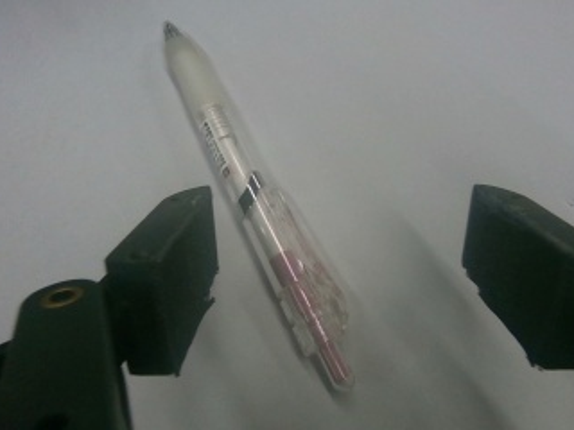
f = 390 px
Comparing the point at (313, 196) with the point at (31, 63), the nearer to the camera is the point at (313, 196).
Looking through the camera, the pen located at (266, 214) is about 4.6 in away.
The point at (221, 38) appears at a camera distance of 6.5 in.
Relative to the camera, the point at (304, 409) sits at a depth of 3.9 in.
The point at (49, 51) is at a depth of 6.5 in.
In this image, the depth of the point at (395, 40) is roughly 6.3 in.
